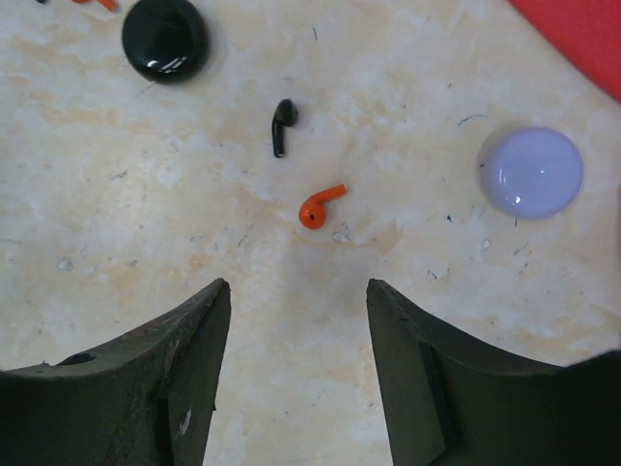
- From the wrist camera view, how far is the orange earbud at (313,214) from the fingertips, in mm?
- 70 mm
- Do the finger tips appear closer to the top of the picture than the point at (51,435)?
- yes
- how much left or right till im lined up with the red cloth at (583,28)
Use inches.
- right: 6.0 in
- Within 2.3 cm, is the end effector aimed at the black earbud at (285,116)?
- yes
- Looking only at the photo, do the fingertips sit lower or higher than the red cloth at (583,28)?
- lower
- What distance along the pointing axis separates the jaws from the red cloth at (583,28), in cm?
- 13.7 cm
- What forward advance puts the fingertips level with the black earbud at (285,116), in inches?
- 4.2 in
